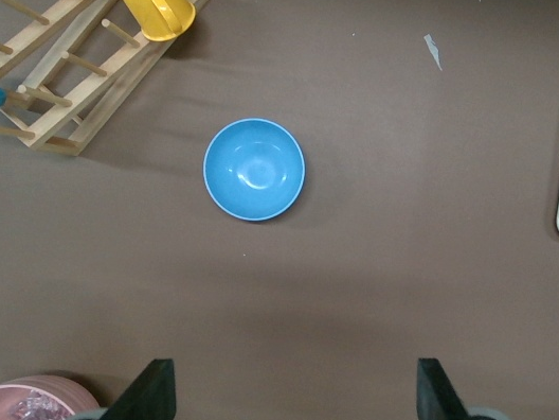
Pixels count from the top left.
Q: Let me know whether the plate at [254, 164] exceeds 28 cm in width.
A. Yes
B. No
A: B
Q: Compute the depth of the plate at [254, 164] in camera coordinates.
A. 36.6 cm
B. 90.7 cm
C. 57.6 cm
A: C
